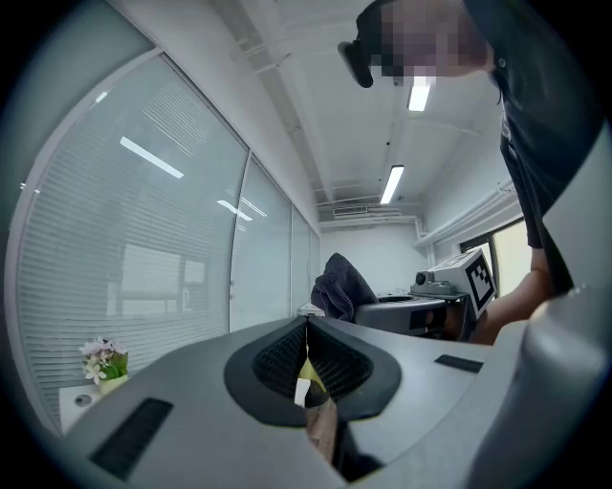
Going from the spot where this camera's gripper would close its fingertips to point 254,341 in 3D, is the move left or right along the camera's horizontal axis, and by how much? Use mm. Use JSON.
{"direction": "left", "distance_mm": 34}

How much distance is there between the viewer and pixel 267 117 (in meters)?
1.392

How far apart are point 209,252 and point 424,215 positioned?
436.5 centimetres

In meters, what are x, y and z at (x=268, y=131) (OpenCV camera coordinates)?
(-0.437, -1.375, 1.430)

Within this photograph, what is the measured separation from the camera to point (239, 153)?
1.016 metres

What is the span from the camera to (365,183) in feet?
9.772

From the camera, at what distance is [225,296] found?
0.836 meters

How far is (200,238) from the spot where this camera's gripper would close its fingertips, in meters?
0.844

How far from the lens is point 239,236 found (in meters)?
1.017

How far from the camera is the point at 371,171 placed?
261.3 centimetres

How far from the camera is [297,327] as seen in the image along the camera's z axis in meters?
0.092

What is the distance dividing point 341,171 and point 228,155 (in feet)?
7.943

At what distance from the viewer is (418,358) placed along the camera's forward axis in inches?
1.62

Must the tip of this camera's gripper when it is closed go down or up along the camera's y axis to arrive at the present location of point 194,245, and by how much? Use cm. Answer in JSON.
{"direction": "up", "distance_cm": 5.6}

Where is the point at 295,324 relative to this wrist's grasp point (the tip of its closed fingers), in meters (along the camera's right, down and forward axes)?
(-0.014, 0.002, -0.015)

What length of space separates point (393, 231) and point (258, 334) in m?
4.166

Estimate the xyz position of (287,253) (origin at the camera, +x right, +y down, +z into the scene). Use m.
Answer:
(-0.224, 0.093, 1.822)

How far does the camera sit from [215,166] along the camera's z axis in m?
0.797

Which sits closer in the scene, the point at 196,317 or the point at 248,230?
the point at 196,317

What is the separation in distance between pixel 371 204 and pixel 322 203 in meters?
1.234

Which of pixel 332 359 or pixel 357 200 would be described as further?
pixel 357 200

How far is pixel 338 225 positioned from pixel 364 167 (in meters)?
1.562

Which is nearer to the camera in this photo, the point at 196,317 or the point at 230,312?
the point at 196,317

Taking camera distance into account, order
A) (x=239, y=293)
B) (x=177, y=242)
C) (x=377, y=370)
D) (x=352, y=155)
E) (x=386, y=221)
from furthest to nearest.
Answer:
1. (x=386, y=221)
2. (x=352, y=155)
3. (x=239, y=293)
4. (x=177, y=242)
5. (x=377, y=370)

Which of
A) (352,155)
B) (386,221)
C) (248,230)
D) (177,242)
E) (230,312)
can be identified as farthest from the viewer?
(386,221)

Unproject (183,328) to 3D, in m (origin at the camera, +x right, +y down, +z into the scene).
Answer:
(-0.606, 0.408, 0.535)

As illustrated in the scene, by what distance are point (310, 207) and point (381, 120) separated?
2.026 metres
